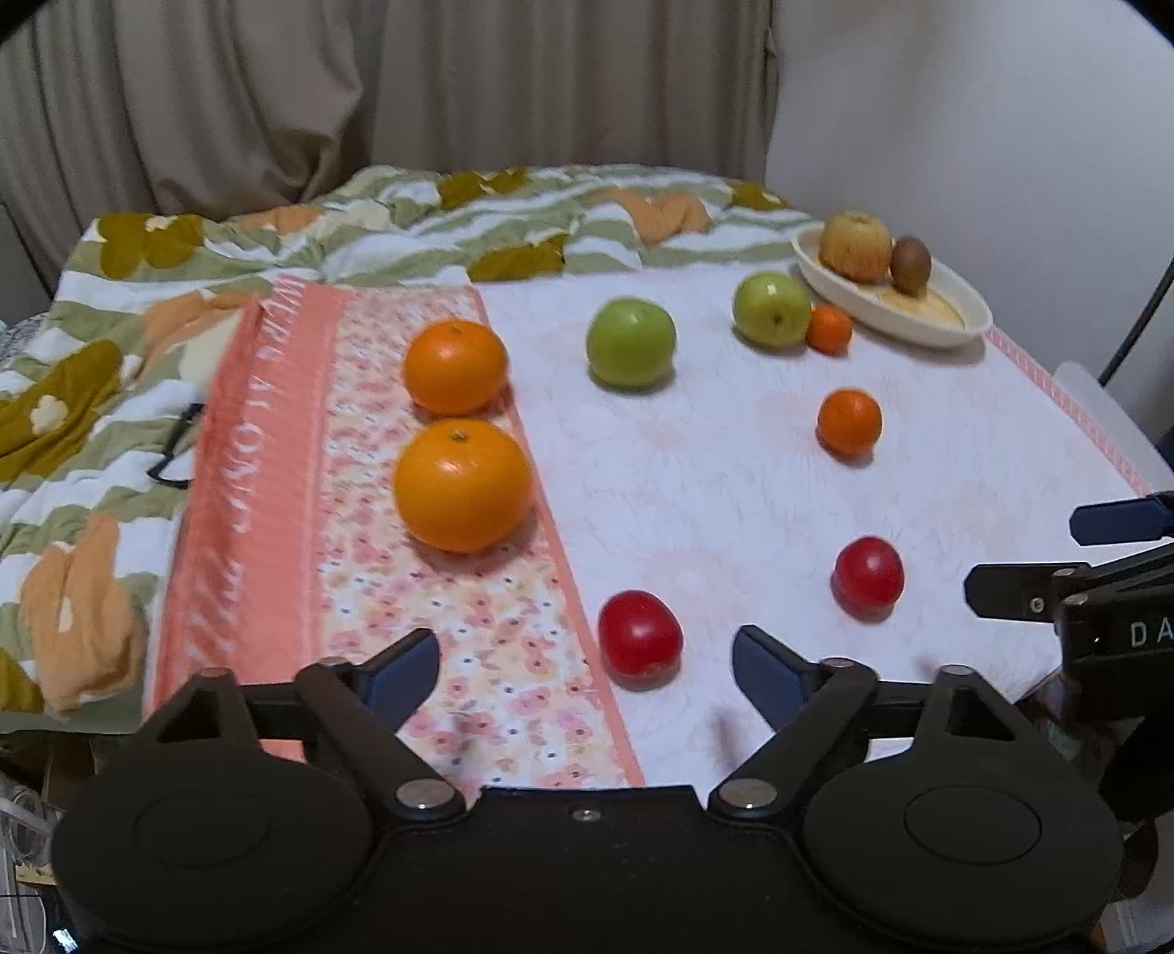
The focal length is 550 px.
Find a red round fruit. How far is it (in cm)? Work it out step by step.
Location: (642, 637)
Edge pixels: (624, 591), (653, 678)
Span in pixels = sqrt((653 - 624)^2 + (678 - 591)^2) = 92 px
Actual span ≈ 3.4 cm
Depth = focal length * actual span / span in pixels = 550 * 3.4 / 92 = 20.3 cm
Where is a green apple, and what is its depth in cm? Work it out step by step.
Location: (633, 332)
Edge pixels: (586, 343), (675, 343)
Span in pixels = 675 - 586 = 89 px
Actual span ≈ 5.0 cm
Depth = focal length * actual span / span in pixels = 550 * 5.0 / 89 = 30.9 cm
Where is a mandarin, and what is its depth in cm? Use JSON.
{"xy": [454, 365], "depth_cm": 26.7}
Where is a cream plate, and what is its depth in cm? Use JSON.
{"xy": [955, 312], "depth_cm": 41.7}
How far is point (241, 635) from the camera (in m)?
0.20
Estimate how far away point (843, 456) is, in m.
0.29
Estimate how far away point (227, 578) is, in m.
0.21
